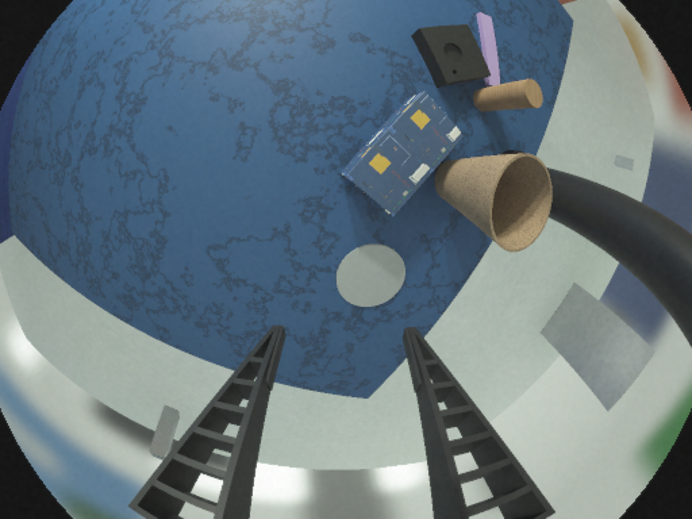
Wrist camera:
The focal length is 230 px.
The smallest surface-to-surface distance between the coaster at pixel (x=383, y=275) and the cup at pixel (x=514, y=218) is 88 millimeters.
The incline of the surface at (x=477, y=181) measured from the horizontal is 82°.
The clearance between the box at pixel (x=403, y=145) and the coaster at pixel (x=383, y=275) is 45 millimeters.
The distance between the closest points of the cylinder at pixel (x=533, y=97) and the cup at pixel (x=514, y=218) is 67 millimeters.
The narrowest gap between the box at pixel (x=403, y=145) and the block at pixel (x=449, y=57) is 40 millimeters.
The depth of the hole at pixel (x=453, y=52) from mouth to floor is 6 millimeters.
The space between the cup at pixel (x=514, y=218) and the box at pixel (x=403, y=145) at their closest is 15 millimeters.
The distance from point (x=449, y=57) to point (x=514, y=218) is 193 millimeters.
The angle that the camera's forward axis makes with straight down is 27°.
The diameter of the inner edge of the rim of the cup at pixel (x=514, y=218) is 81 millimeters.
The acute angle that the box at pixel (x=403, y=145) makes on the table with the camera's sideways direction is 50°.
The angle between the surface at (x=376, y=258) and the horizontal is 0°.
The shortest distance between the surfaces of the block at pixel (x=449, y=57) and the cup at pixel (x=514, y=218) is 87 millimeters.
